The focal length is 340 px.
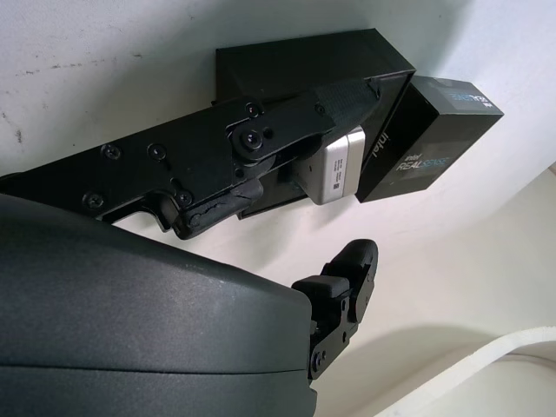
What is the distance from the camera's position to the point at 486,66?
273mm

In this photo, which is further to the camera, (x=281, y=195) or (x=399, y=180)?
(x=399, y=180)

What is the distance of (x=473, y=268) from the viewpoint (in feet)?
3.293

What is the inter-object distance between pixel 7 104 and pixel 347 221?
14.15 inches

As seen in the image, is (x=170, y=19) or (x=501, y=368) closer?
(x=170, y=19)

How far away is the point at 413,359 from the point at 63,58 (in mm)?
1023

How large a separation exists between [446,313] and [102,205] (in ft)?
3.493

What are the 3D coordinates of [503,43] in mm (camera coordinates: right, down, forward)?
(166, -126, 256)

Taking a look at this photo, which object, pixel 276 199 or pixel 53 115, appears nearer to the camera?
pixel 53 115

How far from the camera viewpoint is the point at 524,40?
266mm

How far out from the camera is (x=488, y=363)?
0.822 meters

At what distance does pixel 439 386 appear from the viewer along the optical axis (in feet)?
2.597

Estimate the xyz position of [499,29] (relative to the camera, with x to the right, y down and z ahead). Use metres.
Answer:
(0.152, -0.127, 0.239)

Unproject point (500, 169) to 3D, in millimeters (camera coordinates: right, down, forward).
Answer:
(375, -69, 588)

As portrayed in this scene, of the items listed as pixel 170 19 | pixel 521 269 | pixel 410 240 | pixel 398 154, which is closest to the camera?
pixel 170 19

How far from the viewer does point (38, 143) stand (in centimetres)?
15.0

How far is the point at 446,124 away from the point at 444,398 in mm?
796

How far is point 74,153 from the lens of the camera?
162 millimetres

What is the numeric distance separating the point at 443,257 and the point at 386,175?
868 mm

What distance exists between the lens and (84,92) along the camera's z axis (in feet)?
0.461

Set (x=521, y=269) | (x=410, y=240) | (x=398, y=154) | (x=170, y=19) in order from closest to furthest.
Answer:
(x=170, y=19) → (x=398, y=154) → (x=410, y=240) → (x=521, y=269)

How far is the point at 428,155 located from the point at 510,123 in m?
0.230

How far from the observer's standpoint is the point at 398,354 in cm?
92.9
